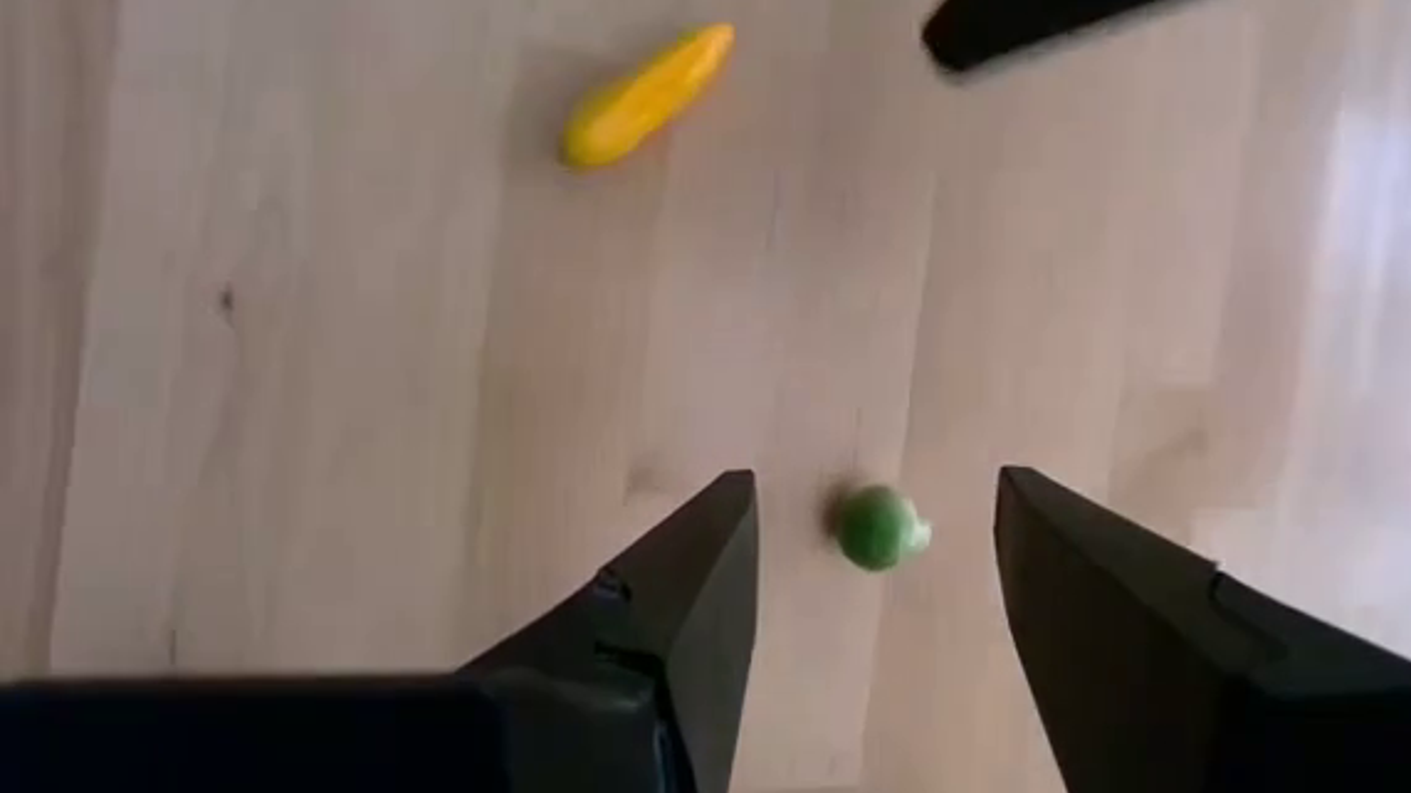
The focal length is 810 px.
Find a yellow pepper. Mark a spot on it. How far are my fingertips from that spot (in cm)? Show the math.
Where the fingertips would meet: at (866, 514), depth ≈ 10.9 cm
Yellow pepper: at (633, 104), depth ≈ 23.2 cm
Forward = object depth - fingertip depth = 23.2 - 10.9 = 12.3 cm
Right of the fingertips ≈ -5.5 cm
Down from the fingertips ≈ -9.7 cm
Total distance = √(forward² + right² + down²) = √(12.3² + (-5.5)² + (-9.7)²) = 16.6 cm
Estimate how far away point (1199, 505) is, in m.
0.338
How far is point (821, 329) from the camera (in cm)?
27.3
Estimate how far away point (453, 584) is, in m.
0.238
